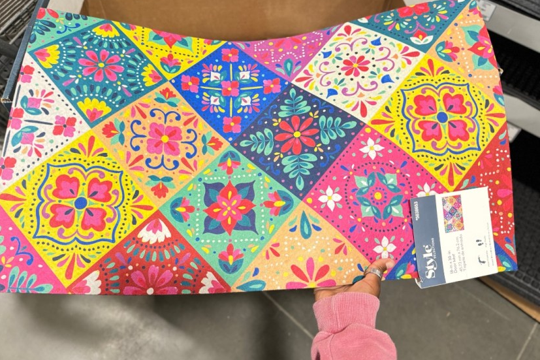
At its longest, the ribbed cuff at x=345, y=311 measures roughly 9 cm.
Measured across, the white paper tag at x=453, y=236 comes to 11 cm.
